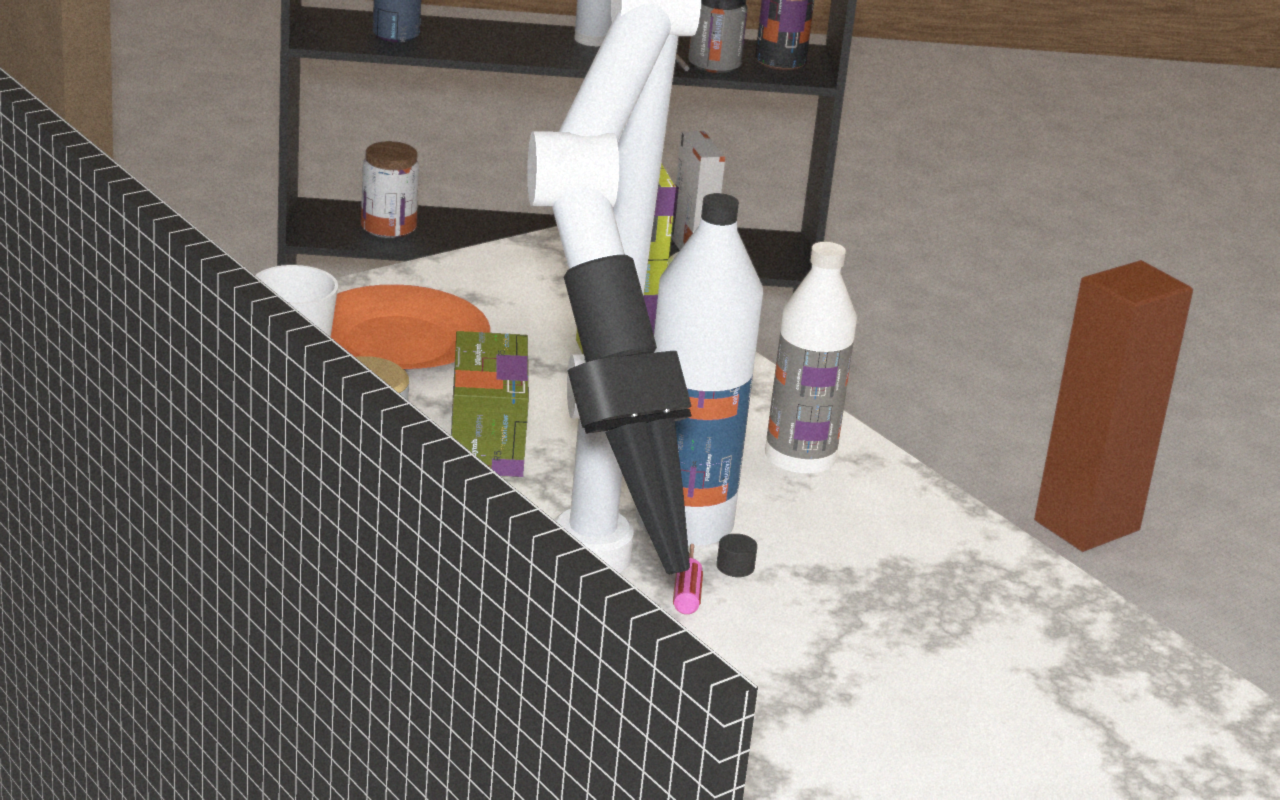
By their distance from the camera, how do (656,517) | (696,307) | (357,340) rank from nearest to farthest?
(656,517)
(696,307)
(357,340)

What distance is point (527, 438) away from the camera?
224.3 centimetres

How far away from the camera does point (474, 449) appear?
216.4cm

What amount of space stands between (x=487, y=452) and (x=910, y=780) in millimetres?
532

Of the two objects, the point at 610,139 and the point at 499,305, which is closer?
the point at 610,139

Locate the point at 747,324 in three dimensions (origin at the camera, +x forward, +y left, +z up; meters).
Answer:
(2.014, -0.090, 0.063)

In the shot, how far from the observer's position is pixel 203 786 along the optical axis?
179.9cm

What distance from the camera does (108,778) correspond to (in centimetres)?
196.0

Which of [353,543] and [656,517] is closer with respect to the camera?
[353,543]

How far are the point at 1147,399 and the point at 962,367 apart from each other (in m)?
0.593

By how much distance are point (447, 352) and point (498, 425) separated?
232 mm

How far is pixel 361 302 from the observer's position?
2.425m

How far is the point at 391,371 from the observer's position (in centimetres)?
210.5

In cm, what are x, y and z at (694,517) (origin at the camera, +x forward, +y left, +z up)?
(209.1, -4.7, -10.2)

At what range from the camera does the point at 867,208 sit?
454.0cm

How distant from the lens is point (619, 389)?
5.420ft

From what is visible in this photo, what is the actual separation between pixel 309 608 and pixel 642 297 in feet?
1.050

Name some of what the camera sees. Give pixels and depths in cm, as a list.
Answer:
- plate (404, 323): 241.3 cm
- cylinder (736, 555): 205.6 cm
